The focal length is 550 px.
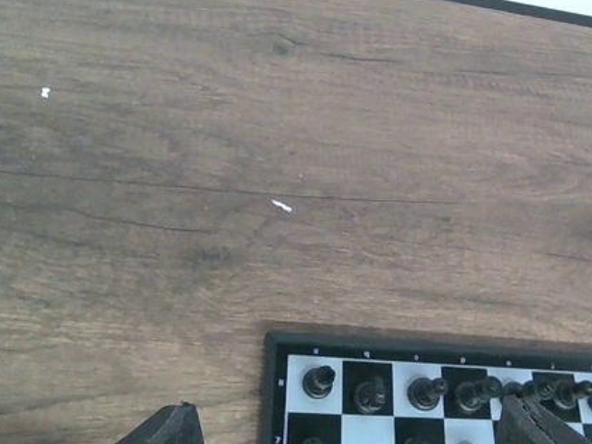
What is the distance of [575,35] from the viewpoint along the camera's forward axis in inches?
20.85

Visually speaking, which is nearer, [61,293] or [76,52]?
[61,293]

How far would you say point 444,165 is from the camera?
0.431 m

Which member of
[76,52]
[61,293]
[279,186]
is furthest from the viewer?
[76,52]

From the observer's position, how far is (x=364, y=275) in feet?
1.240

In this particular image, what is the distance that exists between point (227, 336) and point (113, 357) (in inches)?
2.62

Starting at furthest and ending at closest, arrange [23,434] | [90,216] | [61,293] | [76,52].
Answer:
[76,52] > [90,216] > [61,293] > [23,434]

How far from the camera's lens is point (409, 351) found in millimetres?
340

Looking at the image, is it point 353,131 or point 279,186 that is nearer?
point 279,186

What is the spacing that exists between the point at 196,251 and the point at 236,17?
0.214 meters

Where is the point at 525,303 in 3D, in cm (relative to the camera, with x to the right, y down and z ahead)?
(16.7, 6.0, 38.7)

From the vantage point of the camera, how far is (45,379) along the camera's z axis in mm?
320

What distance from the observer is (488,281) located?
390 millimetres

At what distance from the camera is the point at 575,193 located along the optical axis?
0.439m

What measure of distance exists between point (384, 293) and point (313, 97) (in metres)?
0.168

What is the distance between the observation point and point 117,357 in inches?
13.04

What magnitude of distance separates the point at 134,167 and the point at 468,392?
0.867 feet

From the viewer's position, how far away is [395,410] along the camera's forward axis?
12.71 inches

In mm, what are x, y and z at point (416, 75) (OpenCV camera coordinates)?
(104, -126, 470)

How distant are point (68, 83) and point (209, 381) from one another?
0.777ft

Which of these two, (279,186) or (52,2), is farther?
(52,2)

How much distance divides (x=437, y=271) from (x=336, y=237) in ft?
0.252

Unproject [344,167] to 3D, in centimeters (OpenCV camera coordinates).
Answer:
(3.7, -4.1, 41.6)
